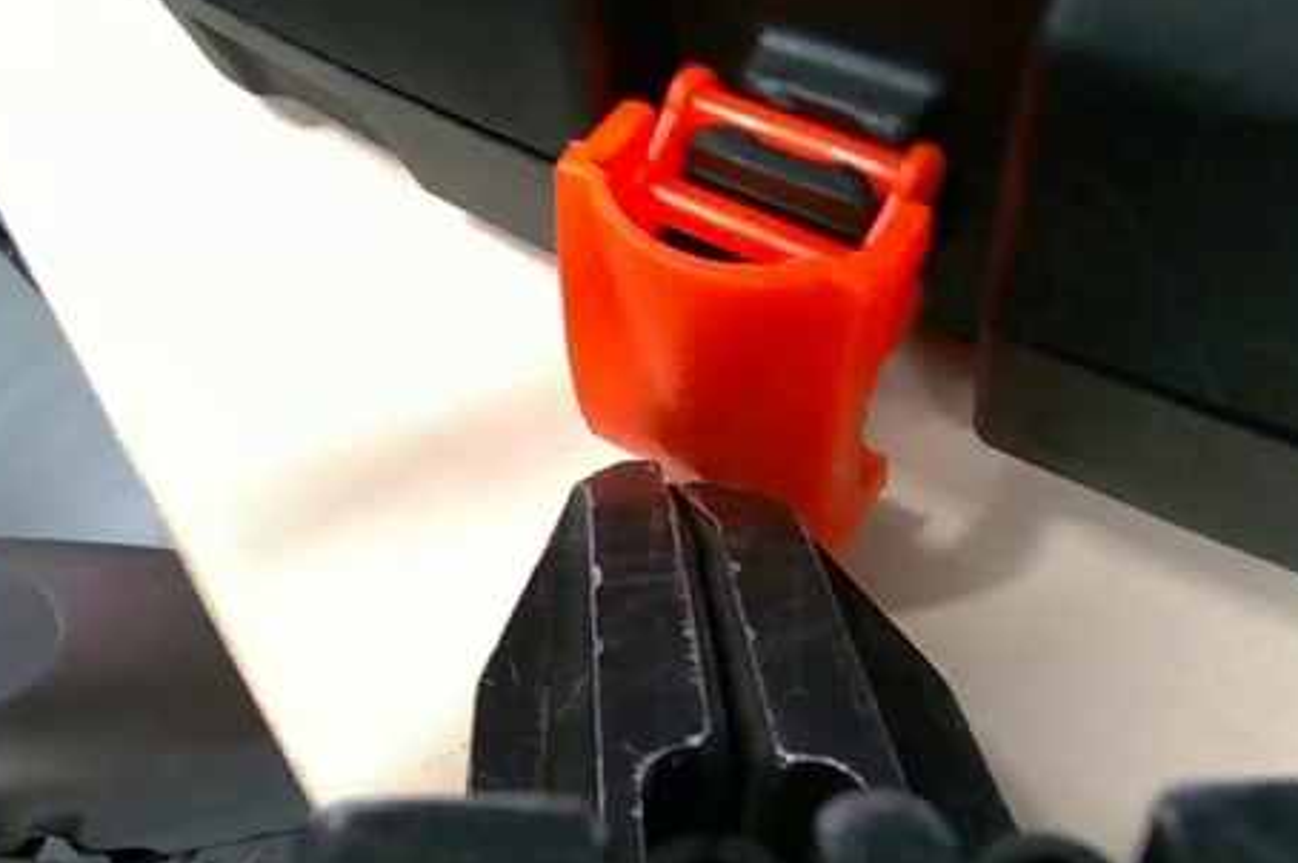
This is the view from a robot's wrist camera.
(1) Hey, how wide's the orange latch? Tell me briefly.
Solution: Around 1.2 inches across.
